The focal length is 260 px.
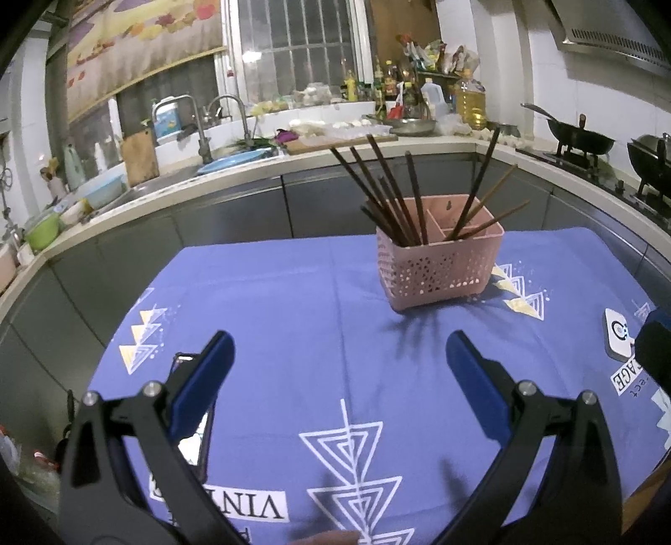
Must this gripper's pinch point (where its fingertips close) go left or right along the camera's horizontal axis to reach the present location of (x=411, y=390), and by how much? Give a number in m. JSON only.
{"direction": "right", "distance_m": 0.075}

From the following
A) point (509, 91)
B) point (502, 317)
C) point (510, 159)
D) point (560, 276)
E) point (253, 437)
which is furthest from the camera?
point (509, 91)

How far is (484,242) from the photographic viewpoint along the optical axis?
28.3cm

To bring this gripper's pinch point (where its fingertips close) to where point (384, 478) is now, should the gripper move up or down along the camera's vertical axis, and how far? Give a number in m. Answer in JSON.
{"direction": "down", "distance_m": 0.156}

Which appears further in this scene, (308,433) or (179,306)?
(179,306)

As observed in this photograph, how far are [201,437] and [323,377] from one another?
0.506ft

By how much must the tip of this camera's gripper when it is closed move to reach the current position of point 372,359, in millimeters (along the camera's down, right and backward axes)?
(72, 38, -149)

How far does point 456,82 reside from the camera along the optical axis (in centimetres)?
95.0

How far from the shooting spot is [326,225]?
845 mm

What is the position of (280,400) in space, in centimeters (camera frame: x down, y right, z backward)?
(14.3, -6.2, -24.4)

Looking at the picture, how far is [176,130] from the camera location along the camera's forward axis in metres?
0.91

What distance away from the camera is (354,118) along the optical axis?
1.13 m

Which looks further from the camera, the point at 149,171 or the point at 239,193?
the point at 149,171

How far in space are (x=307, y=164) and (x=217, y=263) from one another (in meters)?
0.42

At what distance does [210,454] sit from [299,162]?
0.73 meters

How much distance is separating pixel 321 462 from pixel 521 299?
348 millimetres

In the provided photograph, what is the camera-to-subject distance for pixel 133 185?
926mm

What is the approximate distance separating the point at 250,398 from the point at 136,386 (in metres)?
0.18

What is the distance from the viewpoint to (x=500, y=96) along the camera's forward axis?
0.93 metres

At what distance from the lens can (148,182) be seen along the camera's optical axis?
898 mm

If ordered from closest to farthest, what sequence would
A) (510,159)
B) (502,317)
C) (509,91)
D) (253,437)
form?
(253,437), (502,317), (510,159), (509,91)

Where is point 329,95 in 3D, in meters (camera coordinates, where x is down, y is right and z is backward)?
(-0.838, -0.050, -1.075)

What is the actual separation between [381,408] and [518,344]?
0.19m

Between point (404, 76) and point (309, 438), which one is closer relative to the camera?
point (309, 438)

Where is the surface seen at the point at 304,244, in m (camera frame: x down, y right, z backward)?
(-0.042, -0.068, -0.499)

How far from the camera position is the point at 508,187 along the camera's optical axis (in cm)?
73.8

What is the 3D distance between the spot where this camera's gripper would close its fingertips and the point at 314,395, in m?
0.16
